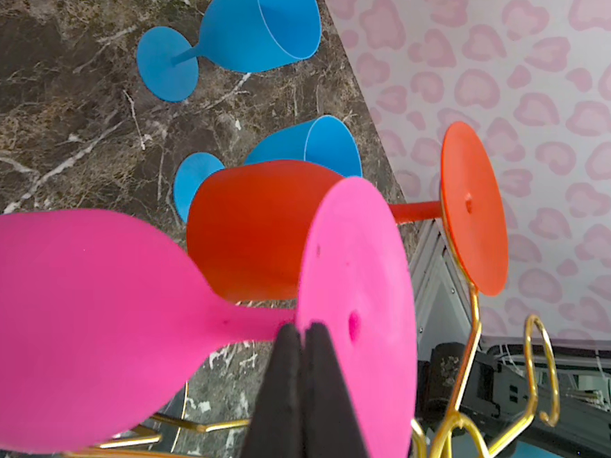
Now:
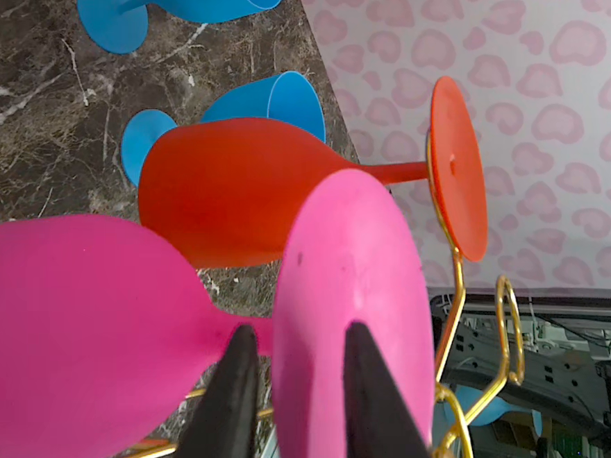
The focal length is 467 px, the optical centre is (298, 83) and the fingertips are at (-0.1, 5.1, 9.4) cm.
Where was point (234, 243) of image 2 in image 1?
[268, 276]
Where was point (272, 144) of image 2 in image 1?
[304, 185]
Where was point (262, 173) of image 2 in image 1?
[294, 212]
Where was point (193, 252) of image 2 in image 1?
[232, 285]
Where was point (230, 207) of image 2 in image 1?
[263, 242]
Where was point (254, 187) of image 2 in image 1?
[286, 224]
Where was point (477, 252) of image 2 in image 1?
[495, 288]
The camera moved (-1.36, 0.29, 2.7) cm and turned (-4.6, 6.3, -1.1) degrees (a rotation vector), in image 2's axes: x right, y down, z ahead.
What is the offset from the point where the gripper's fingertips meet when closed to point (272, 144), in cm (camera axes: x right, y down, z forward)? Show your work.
In image 1: (304, 185)
Lens distortion: small
With the camera's turn undone = (304, 185) rotated by (4.6, -6.3, 1.1) degrees = (251, 146)
Parallax in x = 251 - 272 = -21 px
Pixels from centre = 251 - 298 = -47 px
Depth = (focal length × move right - pixels from centre × move ahead) / parallax = (467 × (-1.36) - (-47) × 2.7) / (-21) = (-635.12 - (-126.9)) / (-21) = -508.22 / (-21) = 24.2 cm
Right of the camera ≈ -1.4 cm
Down from the camera ≈ 3.0 cm
From the fingertips = (right, down, depth) - fingertips = (-1.4, 3.0, 24.2) - (-0.1, 5.1, 9.4) = (-1.3, -2.1, 14.8) cm
Would the fingertips close on that exact spot? no
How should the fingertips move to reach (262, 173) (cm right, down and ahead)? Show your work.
In image 1: (294, 212)
Lens distortion: small
With the camera's turn undone = (294, 212) rotated by (4.6, -6.3, 1.1) degrees = (241, 173)
Parallax in x = 241 - 262 = -21 px
Pixels from centre = 241 - 298 = -57 px
Depth = (focal length × move right - pixels from centre × move ahead) / parallax = (467 × (-1.36) - (-57) × 2.7) / (-21) = (-635.12 - (-153.9)) / (-21) = -481.22 / (-21) = 22.9 cm
Right of the camera ≈ -1.8 cm
Down from the camera ≈ 4.2 cm
From the fingertips = (right, down, depth) - fingertips = (-1.8, 4.2, 22.9) - (-0.1, 5.1, 9.4) = (-1.7, -0.9, 13.5) cm
Would the fingertips close on that exact spot? no
